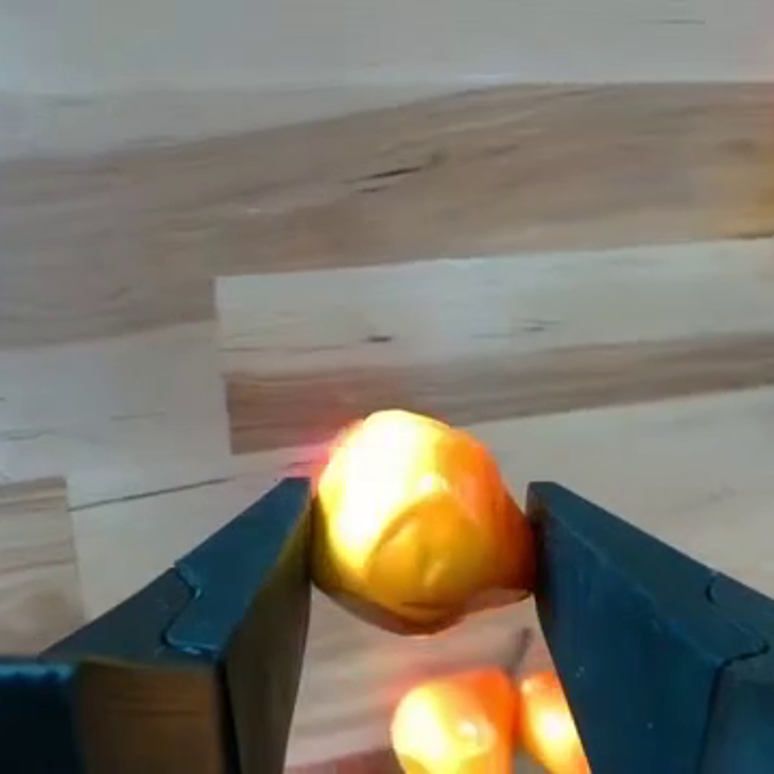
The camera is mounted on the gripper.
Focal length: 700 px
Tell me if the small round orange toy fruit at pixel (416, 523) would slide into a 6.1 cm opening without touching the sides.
Yep.
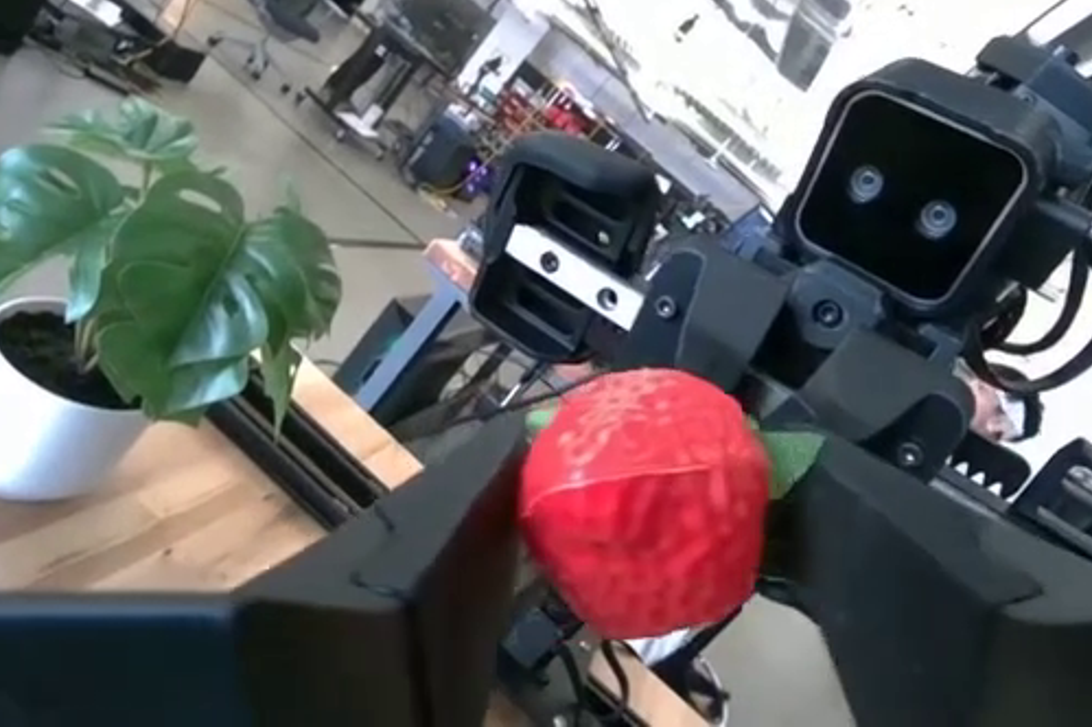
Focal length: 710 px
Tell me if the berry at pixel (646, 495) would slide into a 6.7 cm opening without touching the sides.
Yep.
